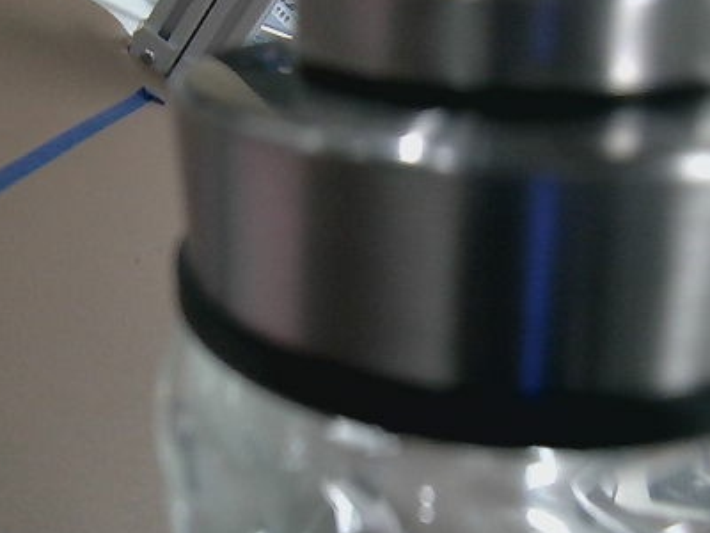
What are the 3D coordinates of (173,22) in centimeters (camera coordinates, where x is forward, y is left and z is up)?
(56.6, 12.2, 16.3)

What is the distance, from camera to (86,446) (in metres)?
0.324

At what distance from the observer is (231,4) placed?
0.553m

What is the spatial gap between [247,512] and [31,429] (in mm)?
89

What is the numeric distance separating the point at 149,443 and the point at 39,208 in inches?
5.48

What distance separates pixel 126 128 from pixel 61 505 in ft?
0.911

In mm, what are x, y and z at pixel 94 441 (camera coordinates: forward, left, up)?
(329, 105, -70)

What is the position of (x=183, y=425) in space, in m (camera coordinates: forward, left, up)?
(0.354, 0.074, -0.069)

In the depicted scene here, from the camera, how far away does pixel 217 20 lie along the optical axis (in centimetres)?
56.0

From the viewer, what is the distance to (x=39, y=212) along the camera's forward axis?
40.8 cm

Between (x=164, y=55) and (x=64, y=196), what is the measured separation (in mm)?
182

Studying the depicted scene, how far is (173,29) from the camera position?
22.37 inches

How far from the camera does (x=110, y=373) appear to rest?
36.0 centimetres

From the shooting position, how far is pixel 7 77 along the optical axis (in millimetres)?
474

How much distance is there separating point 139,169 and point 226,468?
22.7cm

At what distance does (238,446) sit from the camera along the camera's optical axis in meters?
0.329

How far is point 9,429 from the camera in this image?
0.308 m
